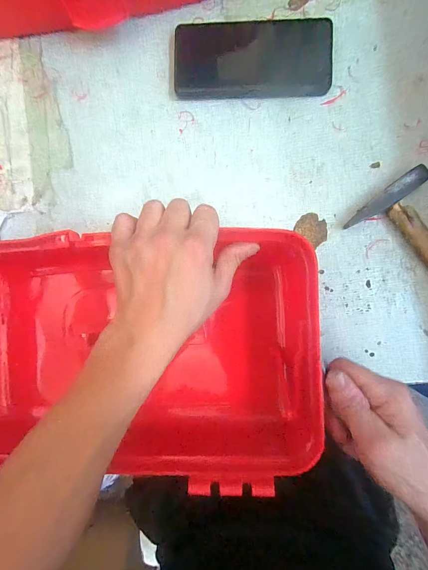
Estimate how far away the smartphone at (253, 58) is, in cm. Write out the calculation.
Opposite edges: (173, 62), (332, 57)
Physical span across the line of sight ≈ 17.3 cm
Span in the image = √((332 - 173)² + (62 - 57)²) = 159 px
Focal length ≈ 280 px
Depth = focal length · physical span / span in the image = 280 · 17.3 / 159 = 30.5 cm
